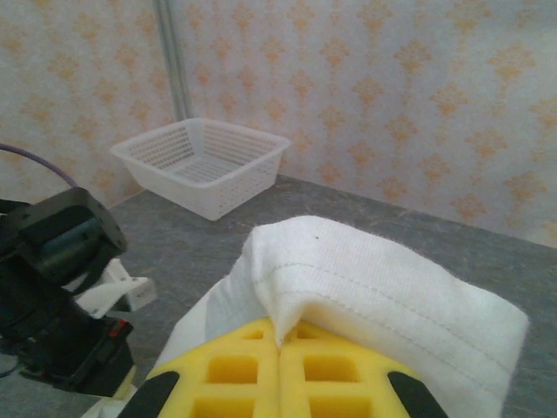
Camera-to-point at x=230, y=199 range? The camera is 66.8 centimetres from the point at x=230, y=199.
Locate the basket and estimate the distance from the camera (cm). x=204, y=169, 87.6 centimetres
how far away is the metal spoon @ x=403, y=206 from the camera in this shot I can't spot any metal spoon.
Can you tell me which is farther away, the point at x=289, y=184 or the point at x=104, y=327? The point at x=289, y=184.
